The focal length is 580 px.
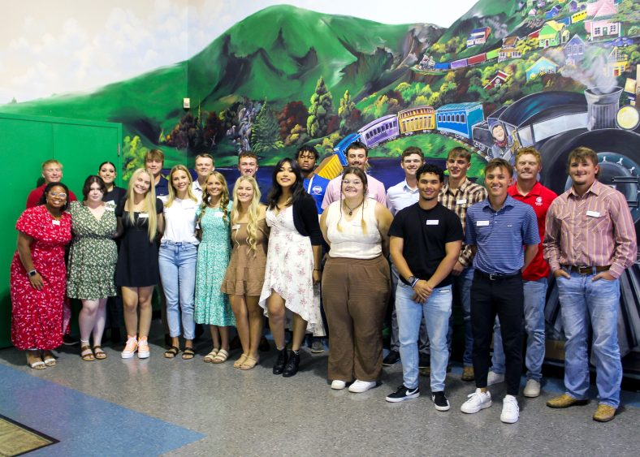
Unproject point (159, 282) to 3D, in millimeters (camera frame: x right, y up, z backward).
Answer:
(-1422, -483, -5145)

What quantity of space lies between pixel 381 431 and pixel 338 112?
3.44 m

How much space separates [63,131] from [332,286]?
307cm

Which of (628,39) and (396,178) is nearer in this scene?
(628,39)

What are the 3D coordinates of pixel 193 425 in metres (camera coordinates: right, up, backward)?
(-0.74, -1.15, -3.39)

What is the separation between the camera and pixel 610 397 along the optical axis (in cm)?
351

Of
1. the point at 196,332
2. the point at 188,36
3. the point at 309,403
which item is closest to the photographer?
the point at 309,403

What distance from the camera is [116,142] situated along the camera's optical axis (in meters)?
5.74

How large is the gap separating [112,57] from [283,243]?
146 inches

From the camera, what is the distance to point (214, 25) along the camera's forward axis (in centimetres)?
702

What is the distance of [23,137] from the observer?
16.5 feet

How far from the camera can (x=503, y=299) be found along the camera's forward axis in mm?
3445

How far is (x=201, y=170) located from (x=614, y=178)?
3.23 meters

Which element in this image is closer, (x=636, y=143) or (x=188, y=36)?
(x=636, y=143)

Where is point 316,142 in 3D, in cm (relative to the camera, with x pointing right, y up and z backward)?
(-4, 90, -604)

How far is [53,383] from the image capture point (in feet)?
13.6

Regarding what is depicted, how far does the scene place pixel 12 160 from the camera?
16.3ft

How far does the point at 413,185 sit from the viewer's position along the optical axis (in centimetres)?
432

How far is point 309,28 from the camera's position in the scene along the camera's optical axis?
6.16 meters

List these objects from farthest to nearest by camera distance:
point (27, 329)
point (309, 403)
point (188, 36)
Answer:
point (188, 36), point (27, 329), point (309, 403)

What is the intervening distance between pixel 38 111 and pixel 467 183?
4413 millimetres

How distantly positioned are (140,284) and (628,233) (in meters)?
3.52

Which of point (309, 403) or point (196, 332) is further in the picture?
point (196, 332)
